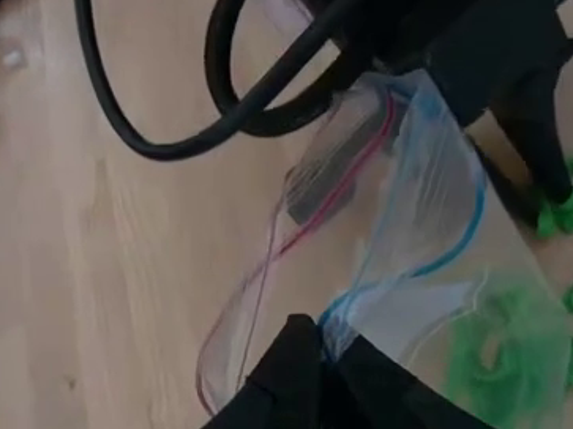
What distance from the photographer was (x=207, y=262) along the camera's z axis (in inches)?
12.36

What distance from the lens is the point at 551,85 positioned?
8.41 inches

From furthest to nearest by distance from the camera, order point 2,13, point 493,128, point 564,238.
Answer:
point 2,13, point 493,128, point 564,238

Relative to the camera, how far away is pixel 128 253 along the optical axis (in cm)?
34.0

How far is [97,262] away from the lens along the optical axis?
34.7 cm

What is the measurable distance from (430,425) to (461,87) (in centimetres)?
13.0

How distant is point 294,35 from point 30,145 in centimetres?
23.4

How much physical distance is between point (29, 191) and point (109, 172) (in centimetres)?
8.0

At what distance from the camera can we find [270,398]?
0.067 metres

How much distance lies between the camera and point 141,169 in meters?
0.363

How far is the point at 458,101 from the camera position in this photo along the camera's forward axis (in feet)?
0.549

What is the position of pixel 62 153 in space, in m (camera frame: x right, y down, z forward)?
(-0.177, -0.047, 0.401)

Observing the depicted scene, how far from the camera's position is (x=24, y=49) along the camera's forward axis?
1.544ft

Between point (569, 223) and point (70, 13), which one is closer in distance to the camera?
point (569, 223)

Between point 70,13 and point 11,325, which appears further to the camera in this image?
point 70,13

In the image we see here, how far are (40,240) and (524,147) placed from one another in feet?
1.075

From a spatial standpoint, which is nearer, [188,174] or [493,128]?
[493,128]

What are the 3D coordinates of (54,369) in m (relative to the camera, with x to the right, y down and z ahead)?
(-0.154, 0.103, 0.327)

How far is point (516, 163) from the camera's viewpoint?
0.266 m

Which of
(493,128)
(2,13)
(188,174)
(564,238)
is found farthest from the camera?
(2,13)

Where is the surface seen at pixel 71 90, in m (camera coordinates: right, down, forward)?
(-0.177, -0.102, 0.424)

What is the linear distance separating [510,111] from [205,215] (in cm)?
18.7

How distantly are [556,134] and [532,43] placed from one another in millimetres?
70
